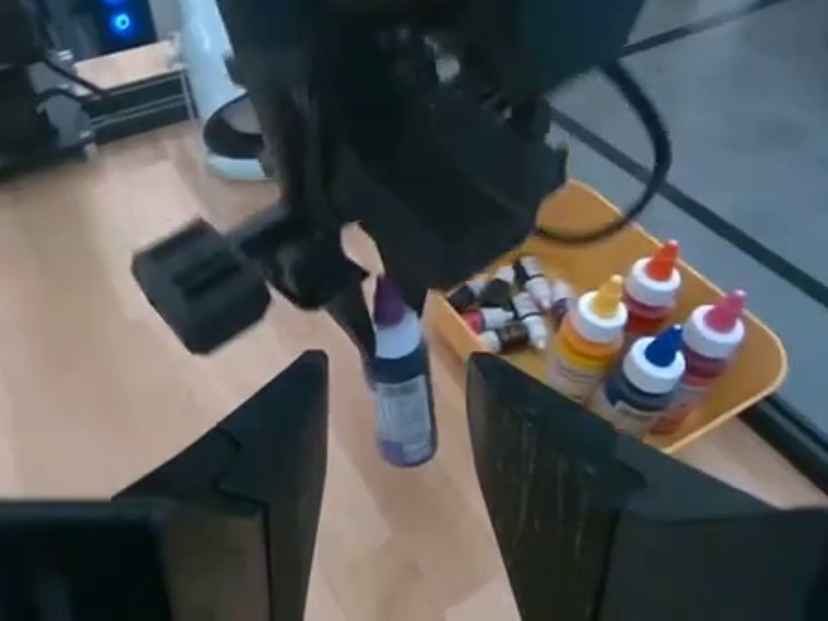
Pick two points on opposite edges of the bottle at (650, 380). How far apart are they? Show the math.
Physical size: about 3.2 cm
Edges: (623, 359), (671, 396)
Size in pixels = sqrt((671 - 623)^2 + (396 - 359)^2) = 61 px
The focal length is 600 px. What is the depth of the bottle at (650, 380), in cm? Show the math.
Distance = focal length * physical size / size in pixels = 600 * 3.2 / 61 = 31.5 cm
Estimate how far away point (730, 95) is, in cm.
233.8
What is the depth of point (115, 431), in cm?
39.9
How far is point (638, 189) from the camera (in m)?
1.95
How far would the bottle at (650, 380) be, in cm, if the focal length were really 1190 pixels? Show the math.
Distance = focal length * physical size / size in pixels = 1190 * 3.2 / 61 = 62.4 cm
